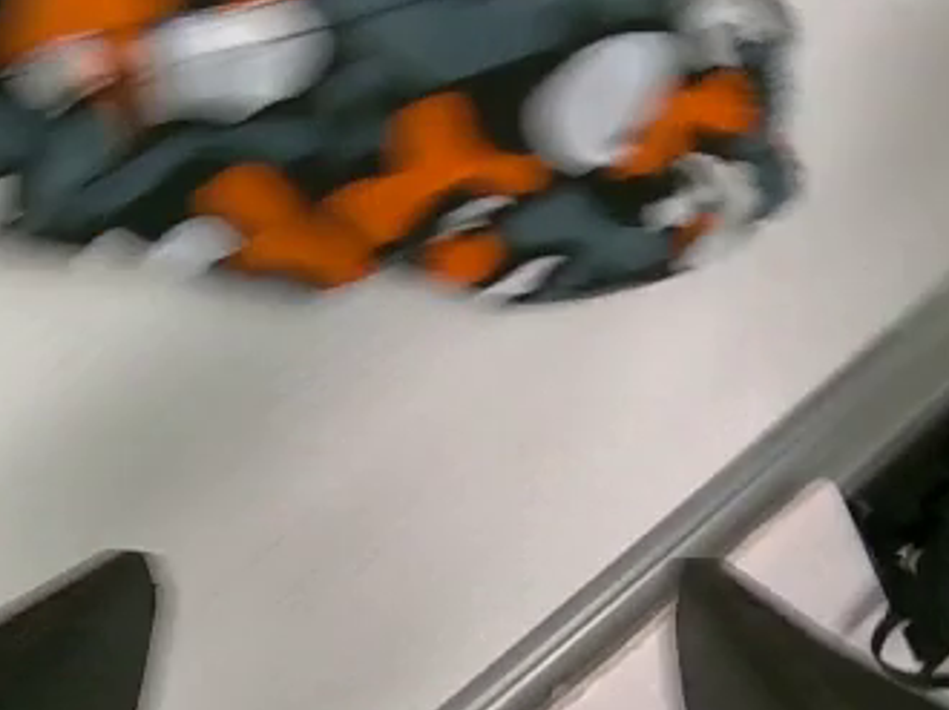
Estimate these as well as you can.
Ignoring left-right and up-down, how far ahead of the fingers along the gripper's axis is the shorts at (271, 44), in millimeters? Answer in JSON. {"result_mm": 125}
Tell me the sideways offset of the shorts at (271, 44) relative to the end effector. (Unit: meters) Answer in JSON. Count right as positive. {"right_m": -0.031}
